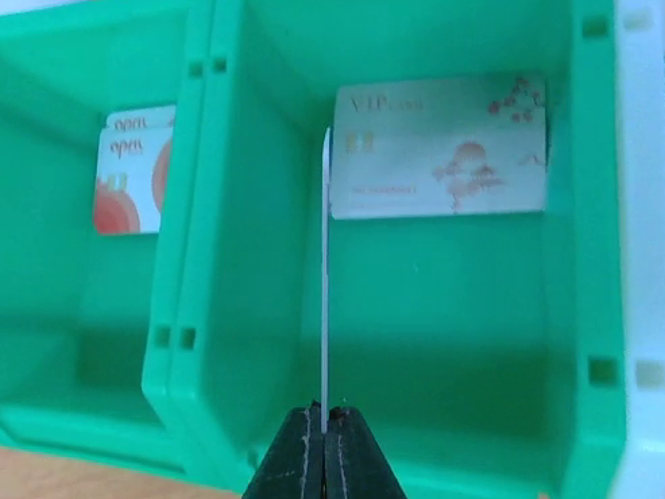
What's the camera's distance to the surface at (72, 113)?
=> 25.6 centimeters
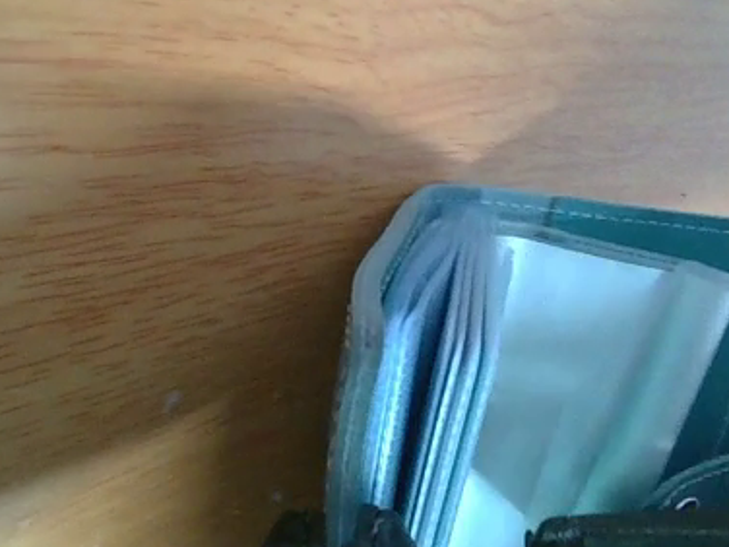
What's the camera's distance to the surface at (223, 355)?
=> 11.2 centimeters
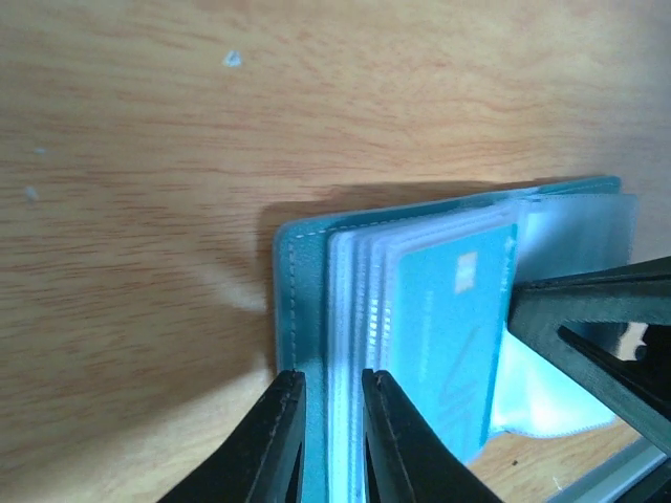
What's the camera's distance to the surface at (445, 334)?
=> 11.6 centimeters
